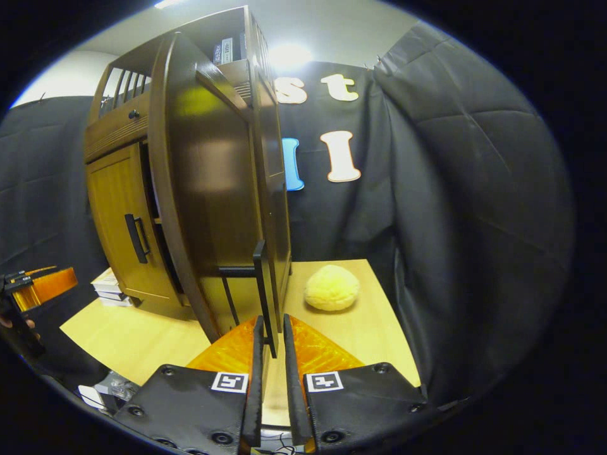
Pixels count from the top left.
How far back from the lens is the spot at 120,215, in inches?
The depth is 7.7 in.

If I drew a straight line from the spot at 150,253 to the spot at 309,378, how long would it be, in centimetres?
They're about 26.5 cm apart.

